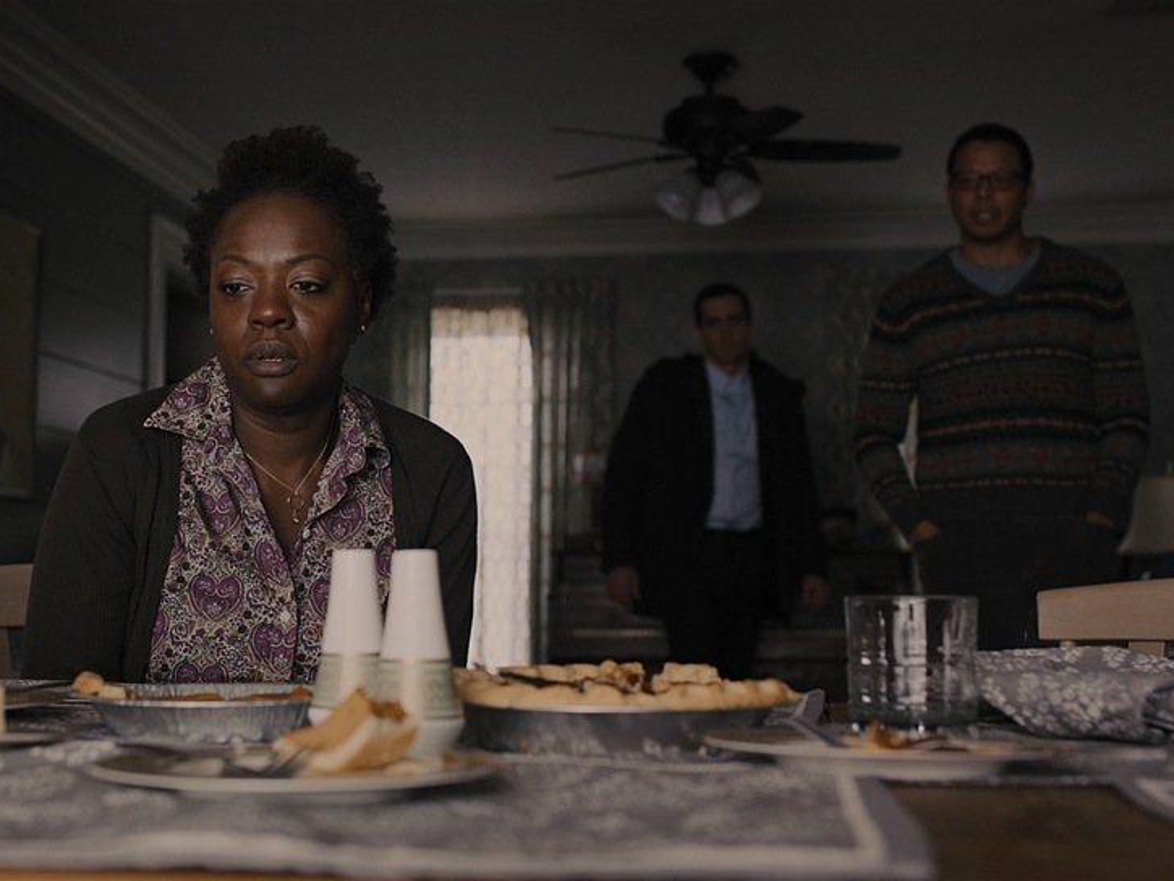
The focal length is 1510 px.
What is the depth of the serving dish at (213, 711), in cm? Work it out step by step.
Endpoints: (98, 717), (309, 712)
Real span: about 14.8 cm
Span in pixels = sqrt((309 - 98)^2 + (717 - 712)^2) = 211 px
Depth = focal length * real span / span in pixels = 1510 * 14.8 / 211 = 105.9 cm
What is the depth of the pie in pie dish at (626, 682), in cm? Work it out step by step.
Endpoints: (456, 685), (788, 687)
Real span: about 24.1 cm
Span in pixels = sqrt((788 - 456)^2 + (687 - 685)^2) = 332 px
Depth = focal length * real span / span in pixels = 1510 * 24.1 / 332 = 109.6 cm
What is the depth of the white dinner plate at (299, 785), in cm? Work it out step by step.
Endpoints: (87, 772), (491, 777)
Real span: about 21.2 cm
Span in pixels = sqrt((491 - 87)^2 + (777 - 772)^2) = 404 px
Depth = focal length * real span / span in pixels = 1510 * 21.2 / 404 = 79.2 cm
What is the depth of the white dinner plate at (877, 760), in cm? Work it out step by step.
Endpoints: (706, 745), (1049, 760)
Real span: about 21.5 cm
Span in pixels = sqrt((1049 - 706)^2 + (760 - 745)^2) = 343 px
Depth = focal length * real span / span in pixels = 1510 * 21.5 / 343 = 94.7 cm
